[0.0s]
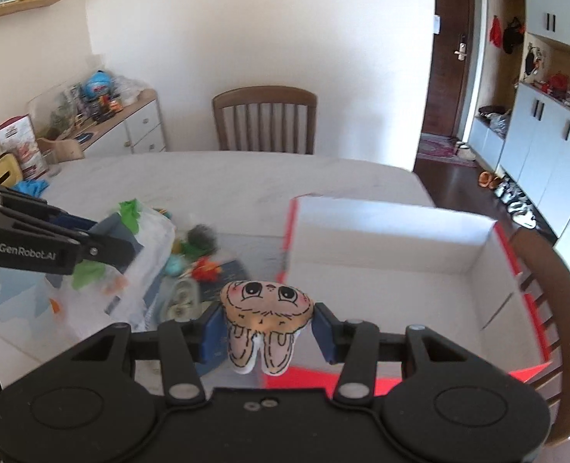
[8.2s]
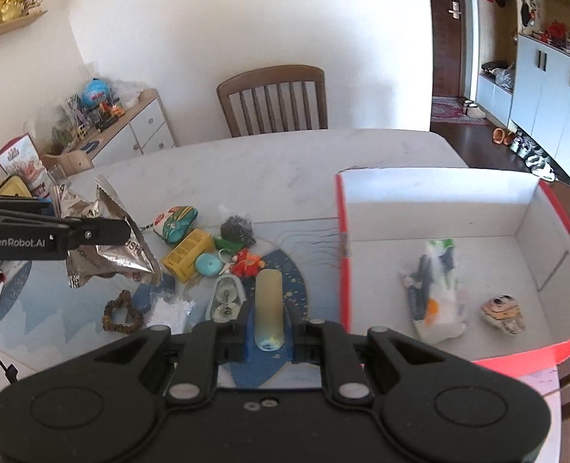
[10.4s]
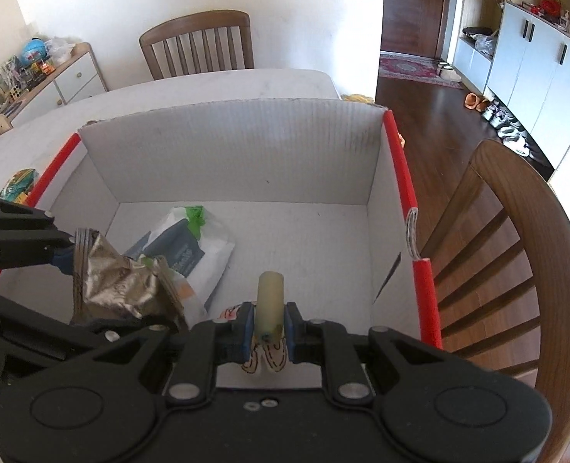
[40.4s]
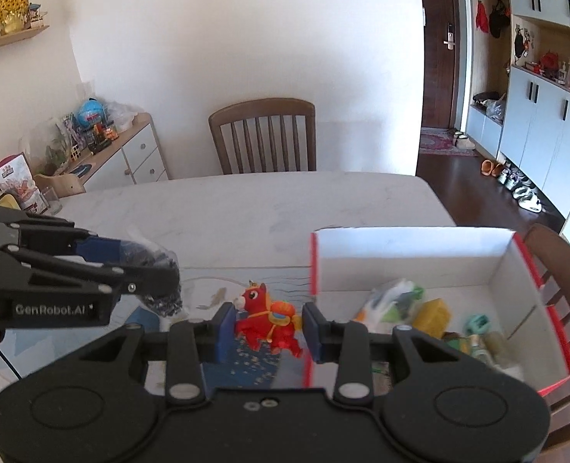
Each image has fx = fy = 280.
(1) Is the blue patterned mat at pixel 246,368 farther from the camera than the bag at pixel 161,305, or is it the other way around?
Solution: the blue patterned mat
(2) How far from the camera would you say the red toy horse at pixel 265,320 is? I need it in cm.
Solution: about 13.3 centimetres
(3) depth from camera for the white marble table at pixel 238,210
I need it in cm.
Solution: about 56.0 centimetres
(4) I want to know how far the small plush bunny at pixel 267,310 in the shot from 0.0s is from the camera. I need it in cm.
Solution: about 12.8 centimetres
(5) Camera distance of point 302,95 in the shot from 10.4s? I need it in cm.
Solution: about 40.0 centimetres
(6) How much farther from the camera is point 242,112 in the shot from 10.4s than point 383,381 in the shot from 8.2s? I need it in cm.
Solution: 12.9 centimetres
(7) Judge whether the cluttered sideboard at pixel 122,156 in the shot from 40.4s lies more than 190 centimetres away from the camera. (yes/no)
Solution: no
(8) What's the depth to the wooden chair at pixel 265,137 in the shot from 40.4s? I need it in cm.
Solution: about 122.1 centimetres
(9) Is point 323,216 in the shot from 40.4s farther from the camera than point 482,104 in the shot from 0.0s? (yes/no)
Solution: no
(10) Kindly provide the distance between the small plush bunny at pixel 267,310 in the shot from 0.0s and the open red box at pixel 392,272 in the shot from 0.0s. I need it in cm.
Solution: about 30.5 centimetres
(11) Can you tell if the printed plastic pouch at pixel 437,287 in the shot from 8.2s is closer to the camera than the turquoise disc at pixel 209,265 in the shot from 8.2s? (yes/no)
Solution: yes
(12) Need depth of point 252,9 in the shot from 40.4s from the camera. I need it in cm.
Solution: about 89.5 centimetres
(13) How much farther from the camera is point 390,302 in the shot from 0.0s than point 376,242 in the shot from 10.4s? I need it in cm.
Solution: 13.2 centimetres
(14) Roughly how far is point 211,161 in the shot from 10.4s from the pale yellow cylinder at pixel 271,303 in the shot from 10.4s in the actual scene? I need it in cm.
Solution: about 15.1 centimetres
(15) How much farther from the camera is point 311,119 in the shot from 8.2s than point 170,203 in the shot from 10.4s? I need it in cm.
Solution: 90.5 centimetres
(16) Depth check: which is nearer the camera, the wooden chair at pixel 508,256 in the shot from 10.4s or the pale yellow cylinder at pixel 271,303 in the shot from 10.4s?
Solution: the pale yellow cylinder
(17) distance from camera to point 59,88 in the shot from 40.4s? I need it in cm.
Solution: about 89.2 centimetres
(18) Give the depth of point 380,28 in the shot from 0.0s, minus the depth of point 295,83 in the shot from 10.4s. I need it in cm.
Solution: 50.6 centimetres
